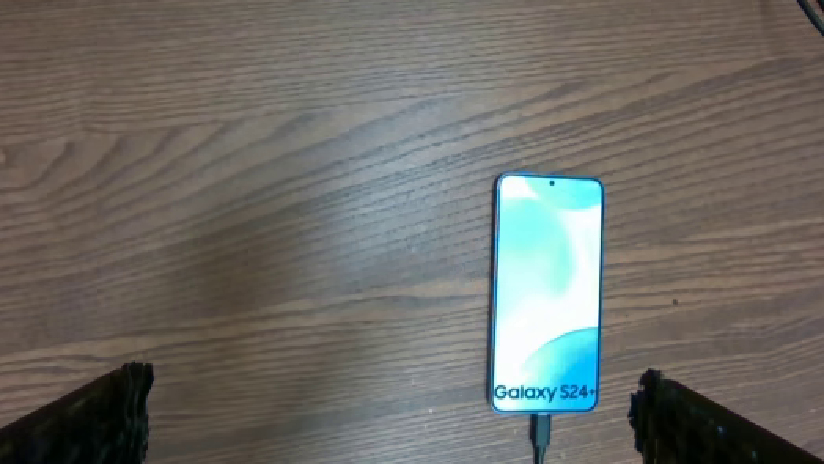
- the phone major axis length (cm): 15.6
- object width the phone (cm): 7.4
